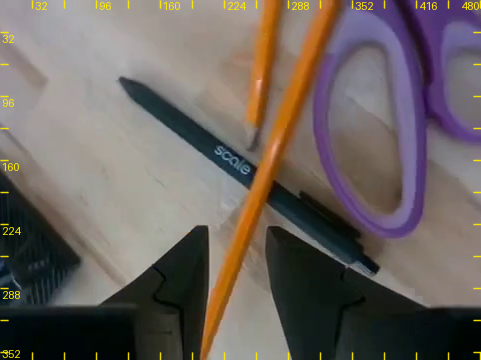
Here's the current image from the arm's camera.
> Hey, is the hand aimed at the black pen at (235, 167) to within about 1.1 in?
yes
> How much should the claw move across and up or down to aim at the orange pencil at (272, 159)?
right: 0.6 in, up: 0.8 in
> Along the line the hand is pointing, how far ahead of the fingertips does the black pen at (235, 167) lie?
about 1.5 in
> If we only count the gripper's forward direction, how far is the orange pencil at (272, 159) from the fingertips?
about 1.2 in
